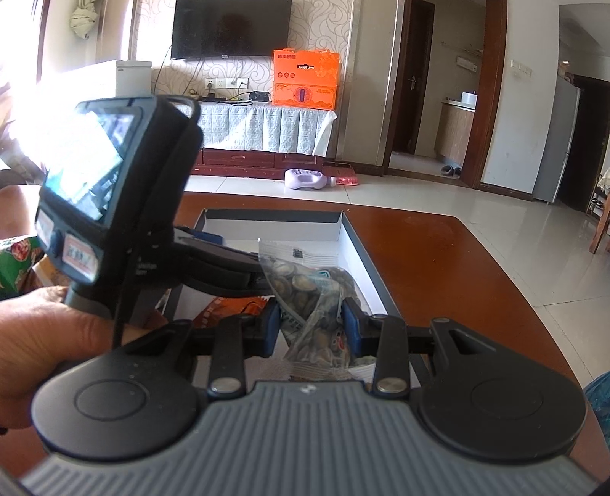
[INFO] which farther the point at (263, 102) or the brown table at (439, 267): point at (263, 102)
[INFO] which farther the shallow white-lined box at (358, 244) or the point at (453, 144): point at (453, 144)
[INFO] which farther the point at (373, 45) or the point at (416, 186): point at (416, 186)
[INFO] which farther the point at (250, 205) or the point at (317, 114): point at (317, 114)
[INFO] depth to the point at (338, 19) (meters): 1.75
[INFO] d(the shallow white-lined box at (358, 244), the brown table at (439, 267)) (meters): 0.14
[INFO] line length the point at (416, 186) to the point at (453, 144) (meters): 1.37
